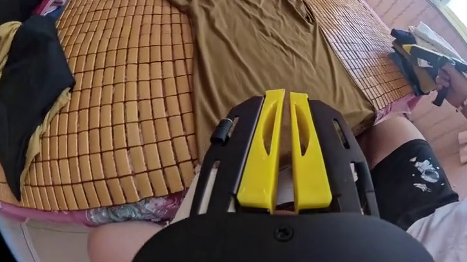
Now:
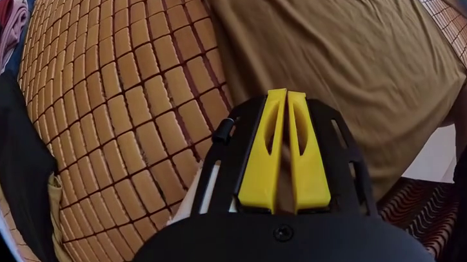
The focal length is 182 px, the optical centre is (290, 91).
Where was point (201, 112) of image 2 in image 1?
[175, 84]
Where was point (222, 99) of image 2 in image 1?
[187, 81]
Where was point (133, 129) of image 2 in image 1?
[138, 81]
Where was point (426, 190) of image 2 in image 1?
hidden
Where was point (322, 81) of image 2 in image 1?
[241, 86]
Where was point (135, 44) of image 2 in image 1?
[151, 44]
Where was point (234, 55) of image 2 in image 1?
[199, 63]
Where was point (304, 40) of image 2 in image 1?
[238, 66]
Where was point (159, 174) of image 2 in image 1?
[143, 105]
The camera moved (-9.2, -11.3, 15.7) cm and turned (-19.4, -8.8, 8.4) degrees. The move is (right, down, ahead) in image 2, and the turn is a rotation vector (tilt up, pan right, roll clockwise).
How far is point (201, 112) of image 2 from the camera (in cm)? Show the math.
Same point in image 1: (175, 84)
Lens distortion: too large to triangulate
Depth ≈ 16.7 cm
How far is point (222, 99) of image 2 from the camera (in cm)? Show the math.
Same point in image 1: (187, 81)
Lens distortion: too large to triangulate
Depth ≈ 17.6 cm
